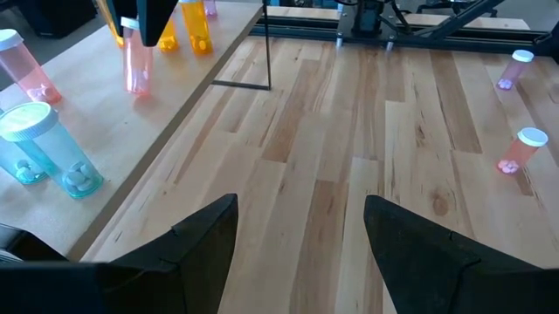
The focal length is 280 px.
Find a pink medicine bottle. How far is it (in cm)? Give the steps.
Position in the image: (533, 139)
Opposite edges: (512, 142), (528, 158)
Apparent size = √((528 − 512)² + (158 − 142)²) = 23 px
Physical size ≈ 2.6 cm
Distance from the camera = focal length × physical size ÷ apparent size = 280 × 2.6 ÷ 23 = 31.7 cm
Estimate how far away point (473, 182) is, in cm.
36.3
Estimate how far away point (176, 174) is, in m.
0.40
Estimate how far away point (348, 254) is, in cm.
30.9
